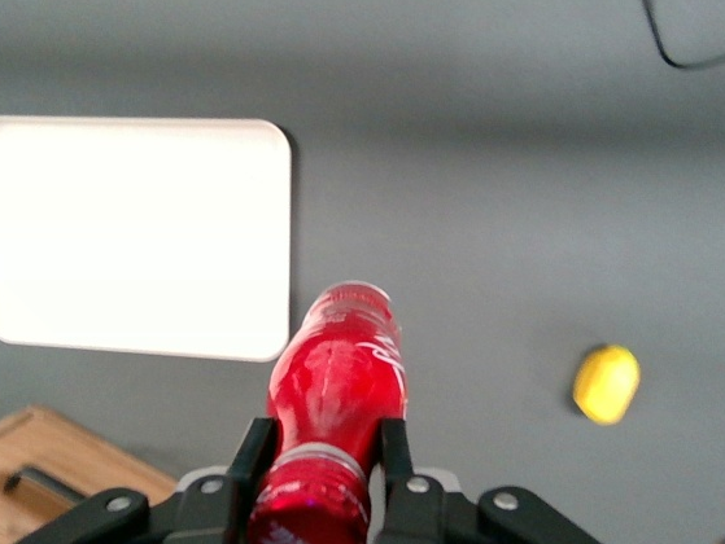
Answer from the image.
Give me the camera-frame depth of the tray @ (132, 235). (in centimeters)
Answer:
56.7 cm from the camera.
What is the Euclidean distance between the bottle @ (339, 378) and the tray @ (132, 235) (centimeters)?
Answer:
Just about 49.5 cm.
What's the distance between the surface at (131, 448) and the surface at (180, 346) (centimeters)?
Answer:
About 15.1 cm.
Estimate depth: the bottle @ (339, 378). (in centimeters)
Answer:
Looks like 15.1 cm.
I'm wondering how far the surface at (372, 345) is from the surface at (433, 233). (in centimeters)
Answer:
~39.0 cm
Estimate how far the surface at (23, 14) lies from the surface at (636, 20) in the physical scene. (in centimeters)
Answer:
About 64.9 cm, straight-line.
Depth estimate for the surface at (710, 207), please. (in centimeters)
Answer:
52.3 cm from the camera.
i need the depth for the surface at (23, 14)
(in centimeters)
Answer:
It's about 54.0 cm away.
